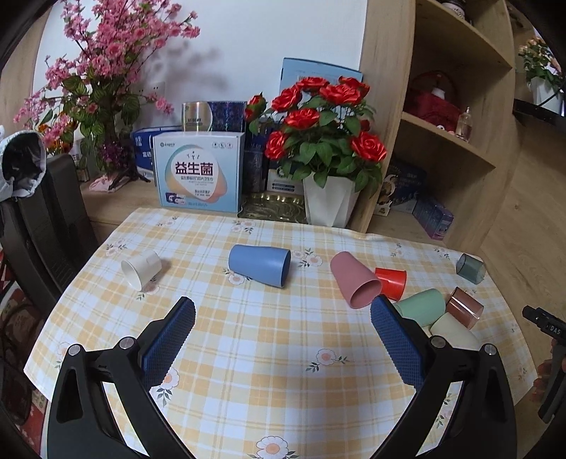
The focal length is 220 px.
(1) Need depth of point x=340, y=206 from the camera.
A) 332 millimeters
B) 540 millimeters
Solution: B)
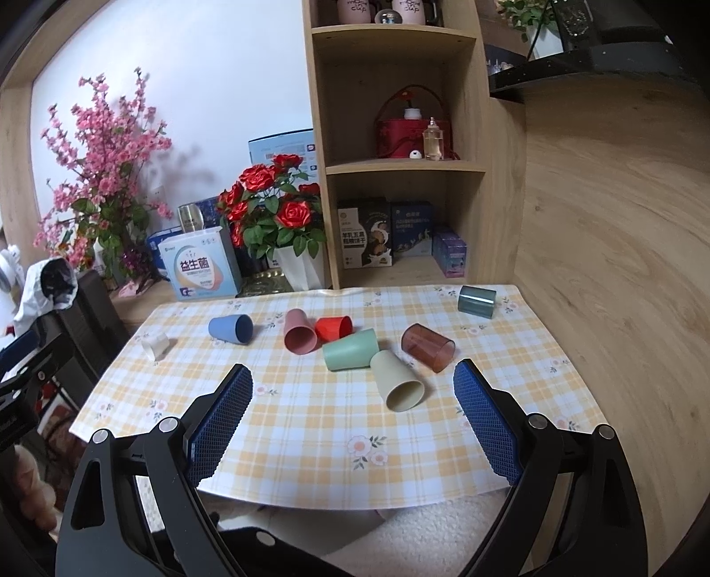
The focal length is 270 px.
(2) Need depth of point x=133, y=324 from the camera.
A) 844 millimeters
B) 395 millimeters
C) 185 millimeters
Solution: A)
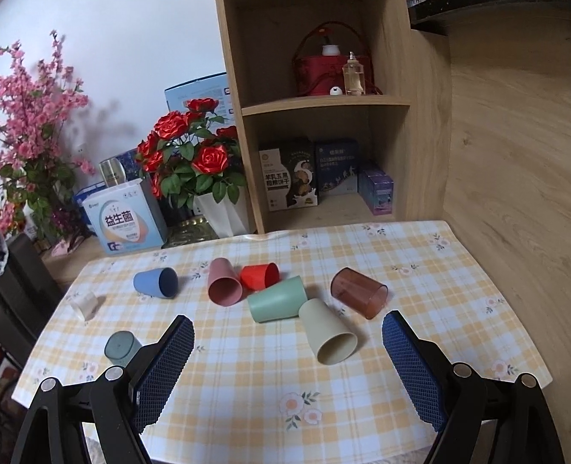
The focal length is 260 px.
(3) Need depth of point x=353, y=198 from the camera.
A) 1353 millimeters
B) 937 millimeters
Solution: B)
